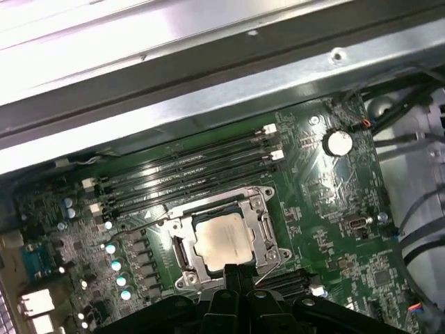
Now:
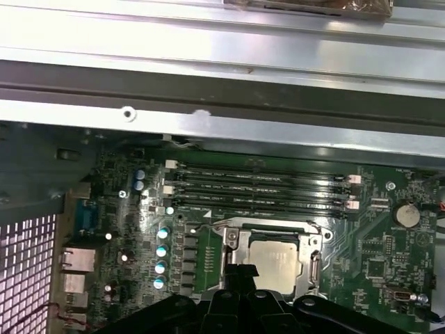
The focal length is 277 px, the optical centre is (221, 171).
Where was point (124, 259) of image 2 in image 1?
[85, 284]
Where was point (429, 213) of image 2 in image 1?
[362, 133]
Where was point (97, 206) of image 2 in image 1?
[44, 245]
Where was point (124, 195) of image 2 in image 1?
[63, 227]
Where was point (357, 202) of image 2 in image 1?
[281, 151]
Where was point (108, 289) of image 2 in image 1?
[82, 316]
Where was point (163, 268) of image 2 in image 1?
[124, 280]
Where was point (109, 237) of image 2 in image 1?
[62, 270]
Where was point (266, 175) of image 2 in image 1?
[187, 157]
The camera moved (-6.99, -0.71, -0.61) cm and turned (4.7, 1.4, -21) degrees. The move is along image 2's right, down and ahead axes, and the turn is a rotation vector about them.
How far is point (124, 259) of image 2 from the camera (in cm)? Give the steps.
In image 1: (85, 284)
Lens distortion: small
Corrected for the turn = (85, 284) rotated by (-4.7, -1.4, 21) degrees = (35, 252)
Disparity in x = 35 − 124 = -89 px
Pixels from centre = 35 − 221 = -186 px
Depth = (focal length × move right − pixels from centre × move ahead) / disparity = (277 × (-6.99) − (-186) × (-0.61)) / (-89) = (-1936.23 − 113.46) / (-89) = -2049.69 / (-89) = 23.0 cm
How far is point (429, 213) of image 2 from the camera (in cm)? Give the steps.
In image 1: (362, 133)
Lens distortion: small
Corrected for the turn = (362, 133) rotated by (-4.7, -1.4, 21) degrees = (354, 207)
Disparity in x = 354 − 429 = -75 px
Pixels from centre = 354 − 221 = 133 px
Depth = (focal length × move right − pixels from centre × move ahead) / disparity = (277 × (-6.99) − 133 × (-0.61)) / (-75) = (-1936.23 − (-81.13)) / (-75) = -1855.1 / (-75) = 24.7 cm
